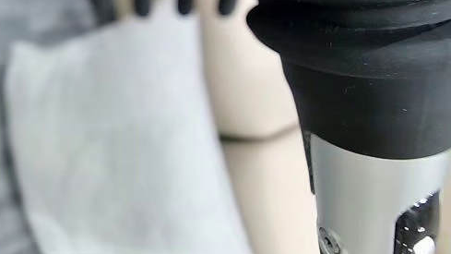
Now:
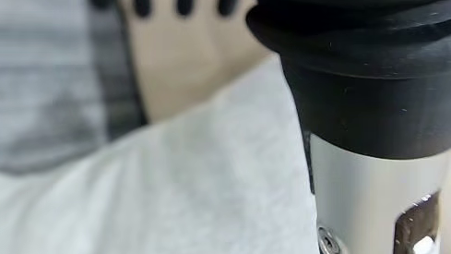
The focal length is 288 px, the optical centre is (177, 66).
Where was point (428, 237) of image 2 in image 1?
on the gripper
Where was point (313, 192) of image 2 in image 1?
on the gripper
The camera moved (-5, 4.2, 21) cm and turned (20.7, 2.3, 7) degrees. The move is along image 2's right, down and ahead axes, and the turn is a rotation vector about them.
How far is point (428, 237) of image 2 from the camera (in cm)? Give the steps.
Match in image 1: it moves with the camera, so can't triangulate
Depth by eye ≈ 8.3 cm
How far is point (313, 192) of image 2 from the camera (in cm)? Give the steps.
Match in image 1: it moves with the camera, so can't triangulate
Depth by eye ≈ 9.7 cm
